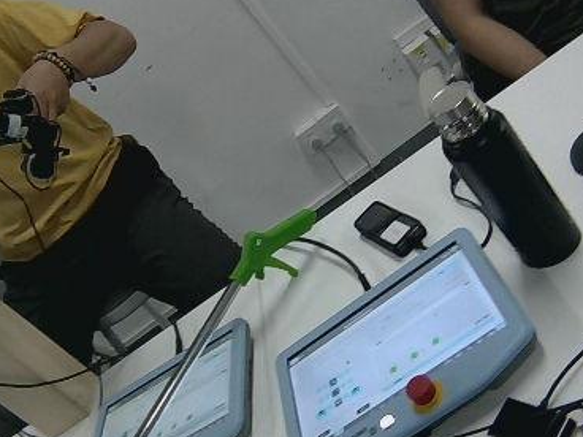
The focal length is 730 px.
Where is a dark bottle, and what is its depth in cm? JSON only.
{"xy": [483, 149], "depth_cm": 72.0}
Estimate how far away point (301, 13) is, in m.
2.243
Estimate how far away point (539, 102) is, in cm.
101.5
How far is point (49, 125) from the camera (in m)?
1.181
